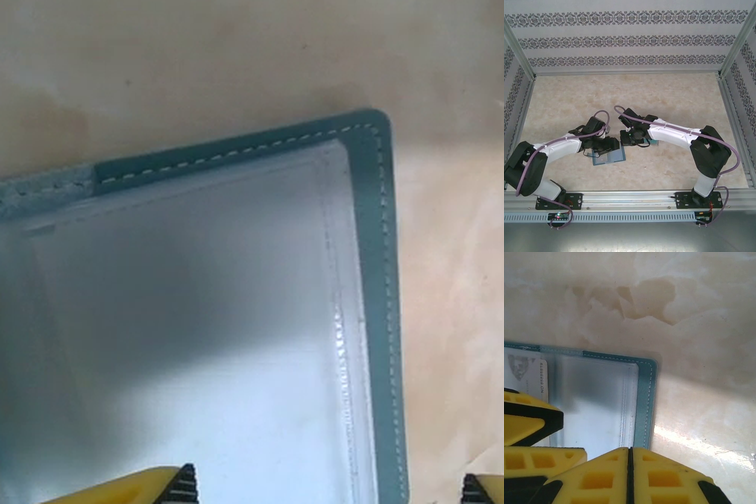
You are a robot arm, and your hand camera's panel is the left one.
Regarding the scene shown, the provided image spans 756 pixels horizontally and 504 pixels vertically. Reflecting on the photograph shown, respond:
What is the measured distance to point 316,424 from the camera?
0.407 feet

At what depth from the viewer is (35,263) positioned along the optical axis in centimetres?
9.2

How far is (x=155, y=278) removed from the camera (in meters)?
0.101

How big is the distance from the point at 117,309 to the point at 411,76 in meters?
0.078

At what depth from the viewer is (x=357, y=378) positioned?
0.128 metres

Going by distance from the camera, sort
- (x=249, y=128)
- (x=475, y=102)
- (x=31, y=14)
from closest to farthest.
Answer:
(x=31, y=14) → (x=249, y=128) → (x=475, y=102)

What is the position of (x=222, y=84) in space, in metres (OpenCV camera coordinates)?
(-0.005, -0.029, 0.107)

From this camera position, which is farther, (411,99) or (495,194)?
(495,194)

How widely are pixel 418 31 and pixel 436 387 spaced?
91 millimetres

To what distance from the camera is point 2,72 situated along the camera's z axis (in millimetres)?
91

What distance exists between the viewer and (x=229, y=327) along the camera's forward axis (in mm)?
109

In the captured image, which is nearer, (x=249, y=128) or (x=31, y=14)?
(x=31, y=14)

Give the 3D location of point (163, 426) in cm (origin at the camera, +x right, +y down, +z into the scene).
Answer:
(-1.6, 3.1, 10.7)

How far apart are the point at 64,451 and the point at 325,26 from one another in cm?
8.9

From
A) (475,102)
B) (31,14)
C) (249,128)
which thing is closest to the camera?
(31,14)

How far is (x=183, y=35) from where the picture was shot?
0.102 m

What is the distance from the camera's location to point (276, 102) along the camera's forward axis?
113mm

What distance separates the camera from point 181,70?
0.338ft

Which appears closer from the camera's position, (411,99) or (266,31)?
(266,31)

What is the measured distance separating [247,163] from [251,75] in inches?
0.66

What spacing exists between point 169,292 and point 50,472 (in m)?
0.035

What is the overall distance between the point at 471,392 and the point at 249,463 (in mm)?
79

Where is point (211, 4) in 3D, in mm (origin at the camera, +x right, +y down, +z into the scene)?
(-6, -41, 103)
